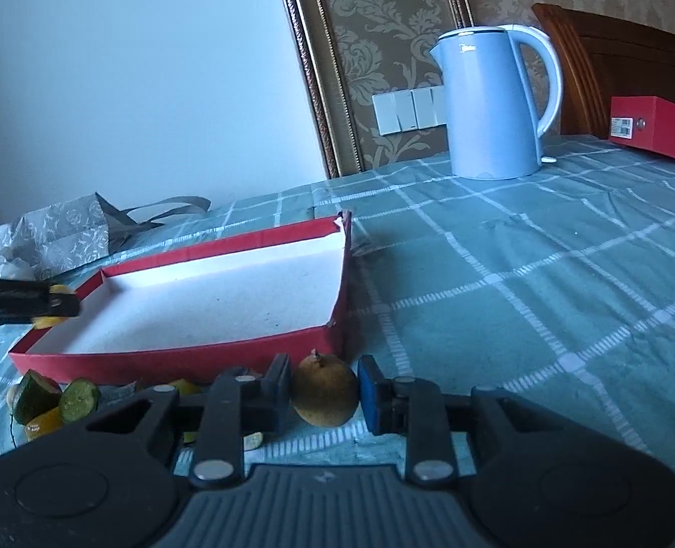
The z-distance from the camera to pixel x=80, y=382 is 0.188 metres.
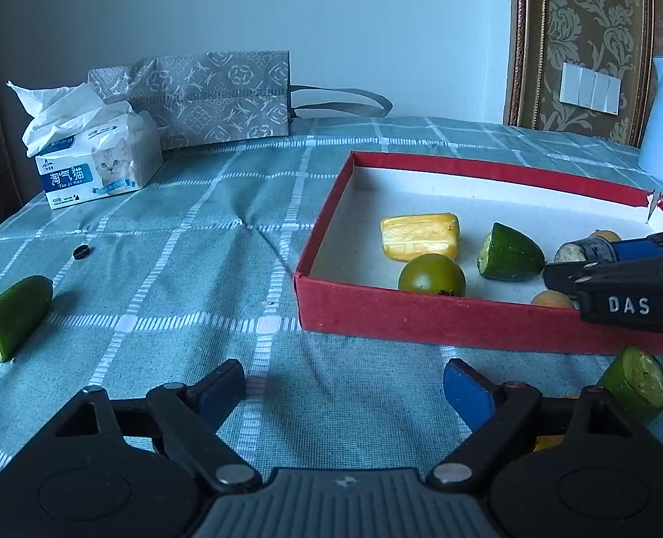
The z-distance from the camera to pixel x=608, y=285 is 0.117 metres.
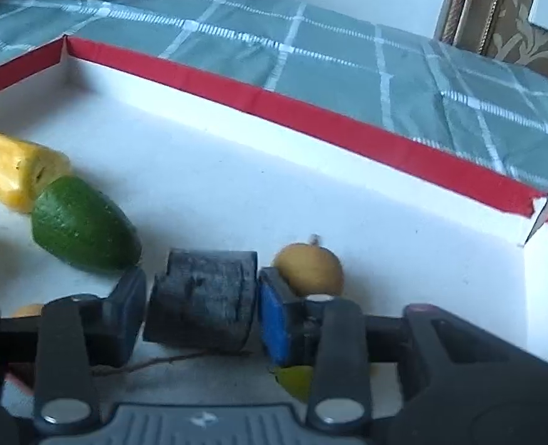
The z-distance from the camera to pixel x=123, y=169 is 0.226 metres.
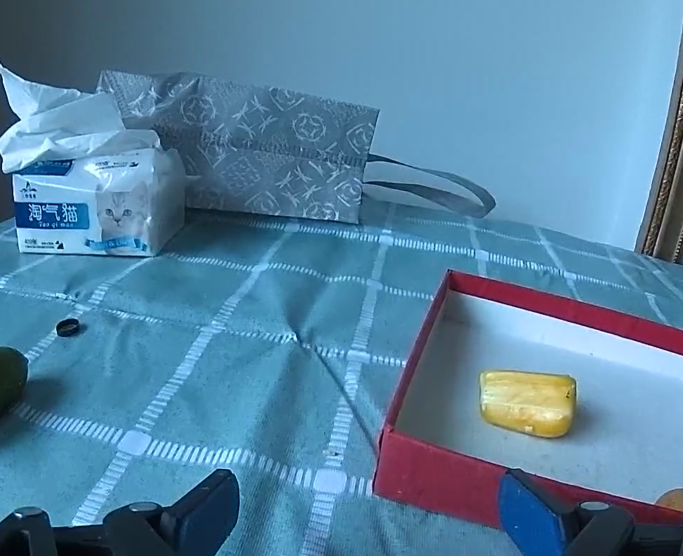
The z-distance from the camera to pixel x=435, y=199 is 0.620 metres.
